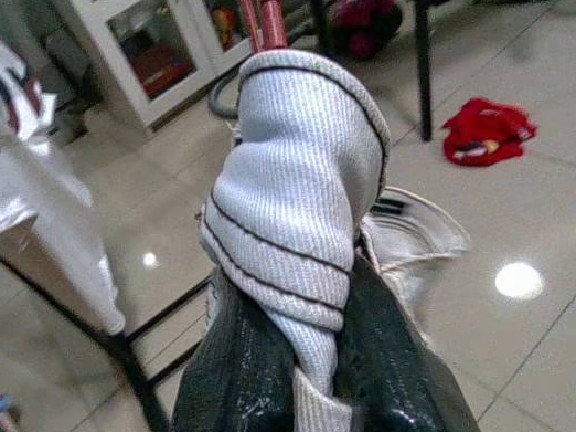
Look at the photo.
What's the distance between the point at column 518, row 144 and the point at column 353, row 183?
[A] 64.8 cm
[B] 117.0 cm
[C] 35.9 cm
[B]
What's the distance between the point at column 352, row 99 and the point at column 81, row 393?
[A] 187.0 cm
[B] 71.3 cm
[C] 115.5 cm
[C]
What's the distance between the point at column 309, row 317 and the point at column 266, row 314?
0.7 cm
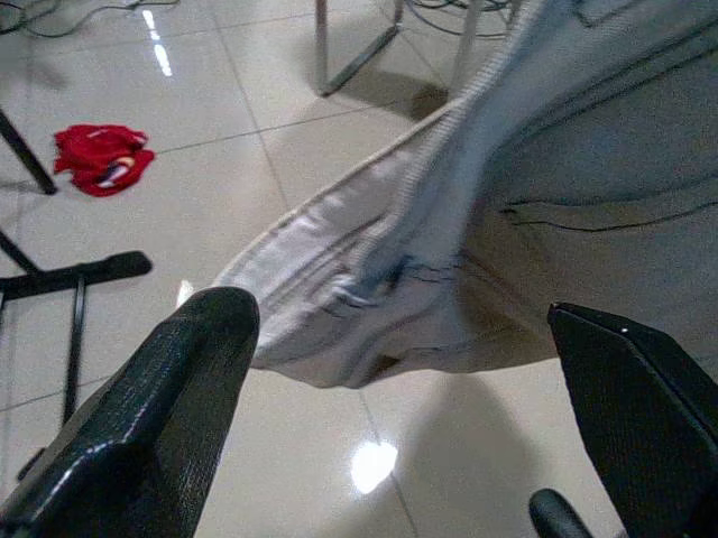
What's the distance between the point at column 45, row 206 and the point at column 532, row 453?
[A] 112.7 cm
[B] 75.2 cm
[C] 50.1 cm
[A]
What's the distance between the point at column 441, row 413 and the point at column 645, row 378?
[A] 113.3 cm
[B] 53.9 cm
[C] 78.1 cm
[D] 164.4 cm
[C]
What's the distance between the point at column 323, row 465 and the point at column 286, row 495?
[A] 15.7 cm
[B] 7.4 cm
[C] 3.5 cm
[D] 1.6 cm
[B]
